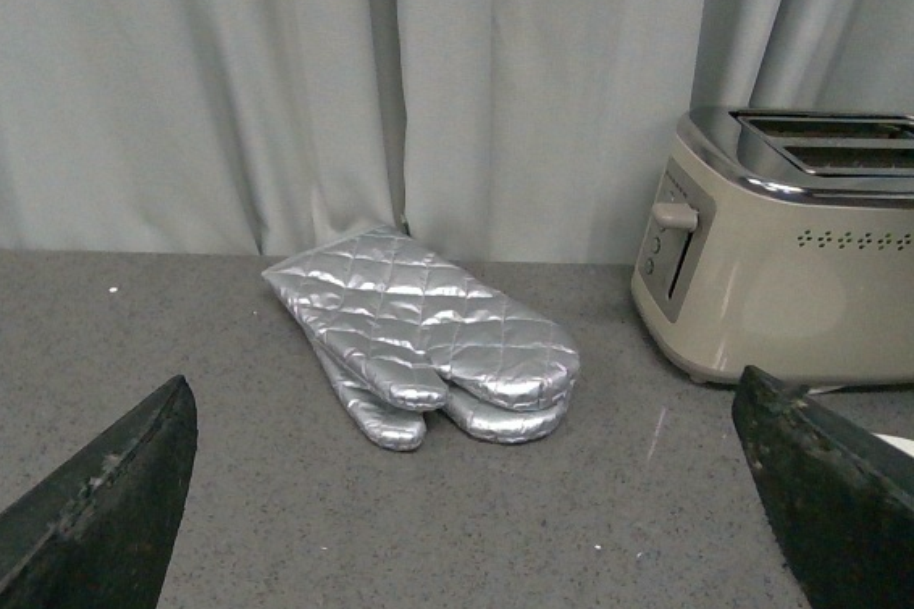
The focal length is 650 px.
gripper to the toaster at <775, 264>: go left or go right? Looks like right.
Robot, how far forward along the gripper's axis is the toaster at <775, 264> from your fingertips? Estimated 0.308m.
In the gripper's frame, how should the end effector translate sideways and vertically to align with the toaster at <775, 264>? You'd move 0.254m right and 0.150m down.
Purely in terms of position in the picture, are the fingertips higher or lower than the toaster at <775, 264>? In the picture, the fingertips appear lower than the toaster at <775, 264>.
